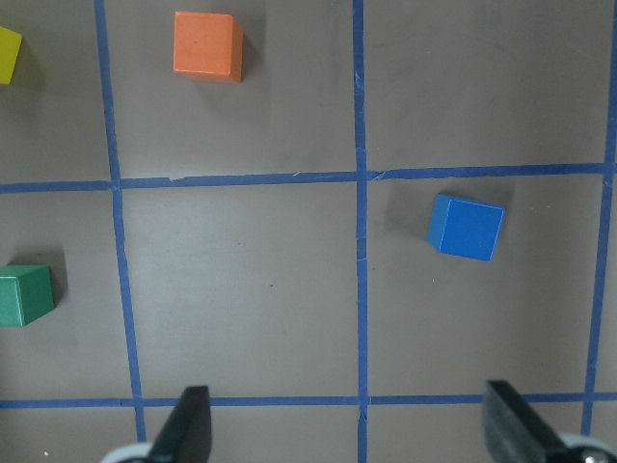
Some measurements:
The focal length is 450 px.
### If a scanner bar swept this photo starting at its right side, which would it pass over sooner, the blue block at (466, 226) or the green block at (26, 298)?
the blue block

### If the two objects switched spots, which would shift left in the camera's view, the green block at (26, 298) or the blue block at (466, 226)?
the blue block

